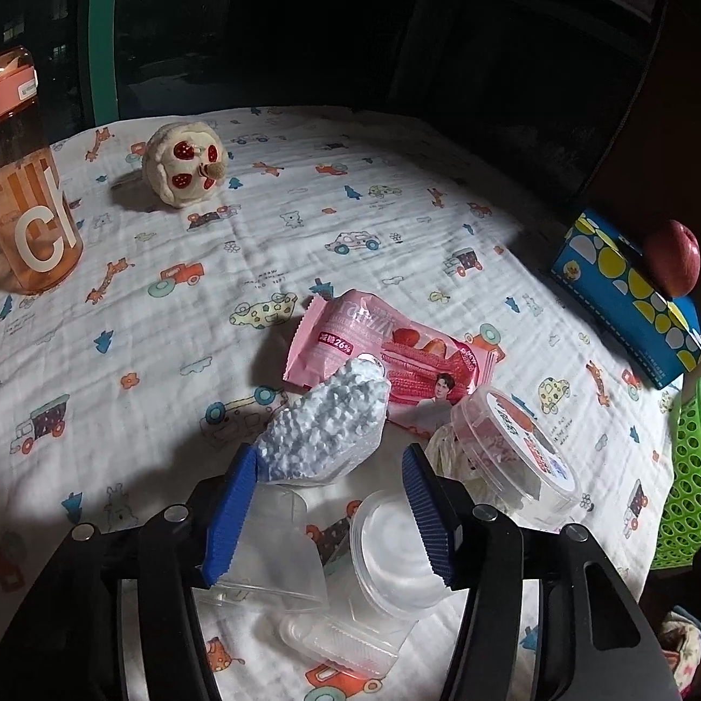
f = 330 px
Mirror the photo across its vertical centre line. From the pink glossy foil snack wrapper at x=431, y=368, which way is the small plush toy at x=186, y=157 now, left or right?
right
To stack the white foam chunk at x=329, y=429 on top of the small plush toy at x=186, y=157, which way across the picture must the white foam chunk at x=329, y=429 be moved, left or right?
left
